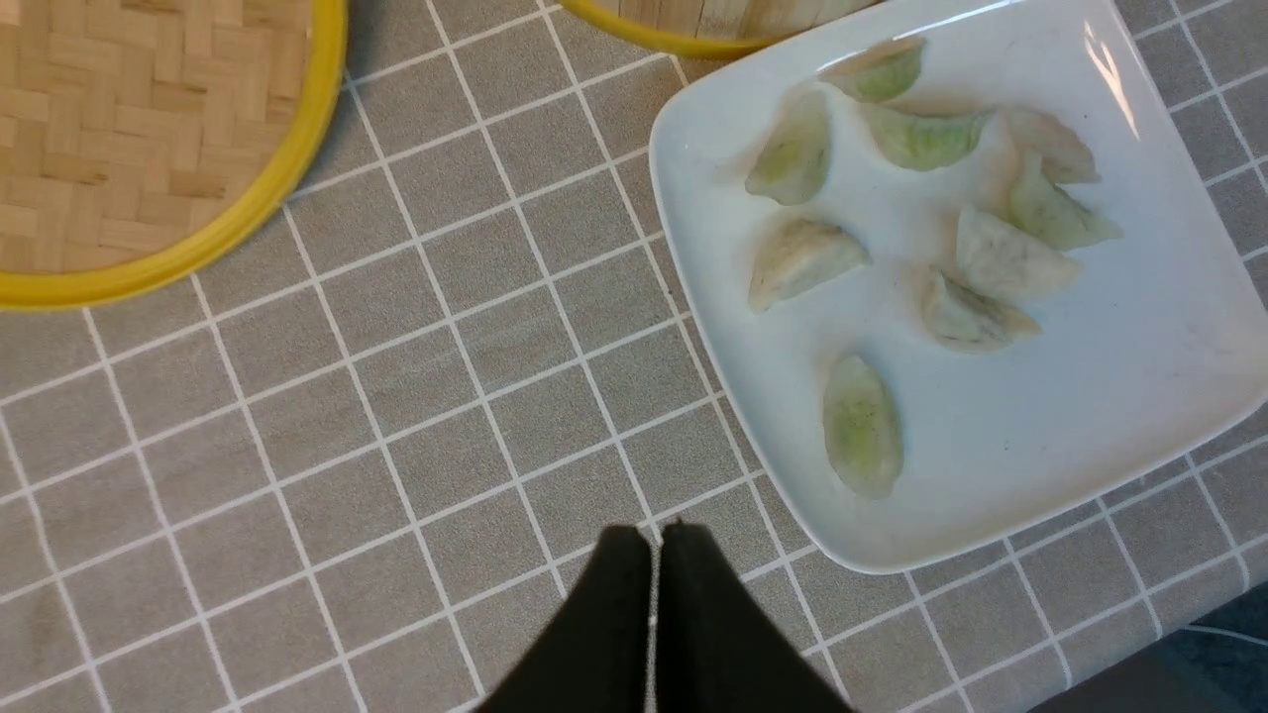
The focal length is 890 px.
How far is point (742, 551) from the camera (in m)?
0.391
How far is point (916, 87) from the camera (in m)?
0.414
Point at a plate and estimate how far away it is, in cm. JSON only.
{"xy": [1089, 396], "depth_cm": 40.5}
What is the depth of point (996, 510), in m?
0.396
